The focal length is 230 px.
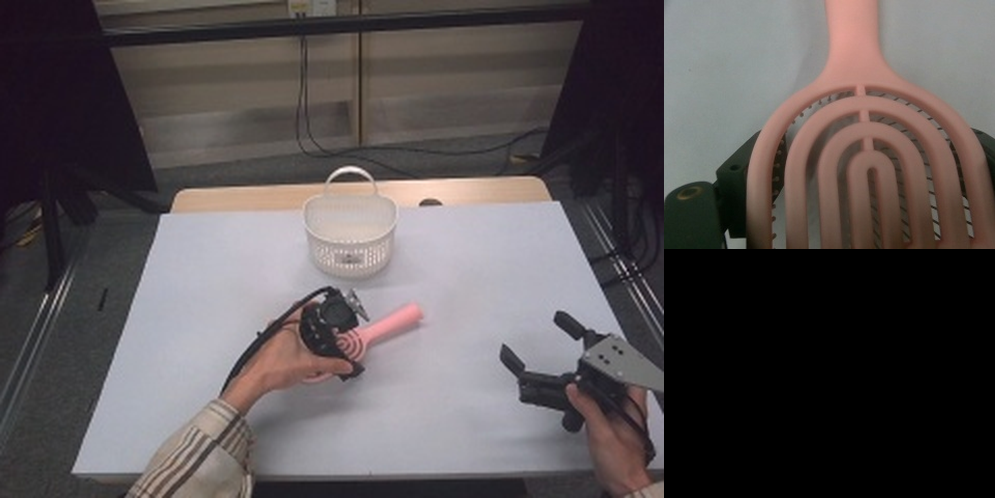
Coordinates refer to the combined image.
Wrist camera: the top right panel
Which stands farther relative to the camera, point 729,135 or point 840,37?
point 729,135

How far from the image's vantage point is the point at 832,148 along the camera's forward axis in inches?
2.60

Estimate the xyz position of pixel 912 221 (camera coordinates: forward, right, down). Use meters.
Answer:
(0.060, 0.023, 0.027)

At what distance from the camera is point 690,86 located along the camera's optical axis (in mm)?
112

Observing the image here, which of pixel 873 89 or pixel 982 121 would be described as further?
pixel 982 121

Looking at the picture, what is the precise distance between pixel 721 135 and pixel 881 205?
8.2cm

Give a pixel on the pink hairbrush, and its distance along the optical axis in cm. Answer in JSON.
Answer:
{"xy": [870, 160], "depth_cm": 6.5}

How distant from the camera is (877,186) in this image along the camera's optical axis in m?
0.06

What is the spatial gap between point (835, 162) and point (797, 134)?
0.044 ft

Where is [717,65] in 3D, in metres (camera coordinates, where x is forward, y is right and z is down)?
(0.113, -0.054, -0.028)

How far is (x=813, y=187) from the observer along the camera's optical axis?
94 millimetres

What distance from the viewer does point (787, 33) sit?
11.3 centimetres

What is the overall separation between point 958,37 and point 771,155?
10.6 centimetres

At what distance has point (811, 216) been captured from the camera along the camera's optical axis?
9.3 centimetres

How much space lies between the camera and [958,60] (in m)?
0.11

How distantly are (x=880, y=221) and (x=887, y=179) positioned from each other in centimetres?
1.1

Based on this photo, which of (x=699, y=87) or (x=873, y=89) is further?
(x=699, y=87)

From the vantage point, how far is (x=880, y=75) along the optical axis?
0.08 m
